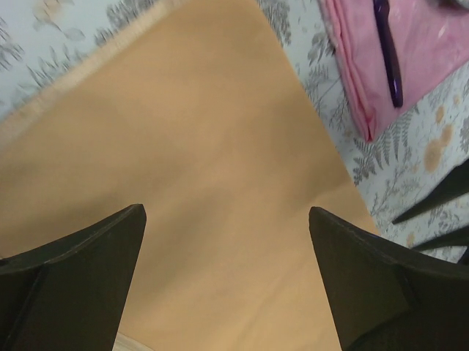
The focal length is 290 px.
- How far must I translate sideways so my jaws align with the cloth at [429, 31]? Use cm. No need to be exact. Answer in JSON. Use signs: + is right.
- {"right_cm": 23}
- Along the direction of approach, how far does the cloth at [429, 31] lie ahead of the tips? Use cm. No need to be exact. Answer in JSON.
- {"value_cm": 26}
